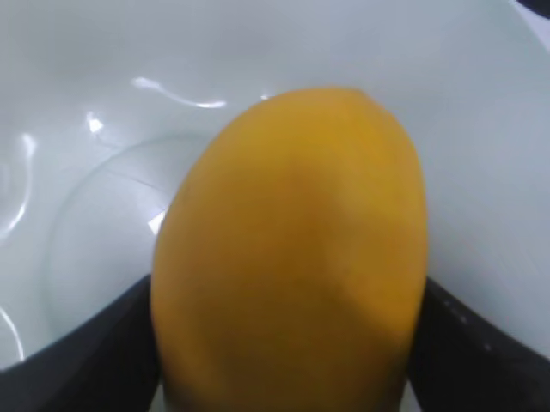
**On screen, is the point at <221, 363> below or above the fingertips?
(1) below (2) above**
(1) below

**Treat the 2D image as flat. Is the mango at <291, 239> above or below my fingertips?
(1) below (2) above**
(2) above

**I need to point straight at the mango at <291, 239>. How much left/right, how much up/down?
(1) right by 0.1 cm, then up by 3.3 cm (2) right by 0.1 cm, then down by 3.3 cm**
(1) right by 0.1 cm, then up by 3.3 cm

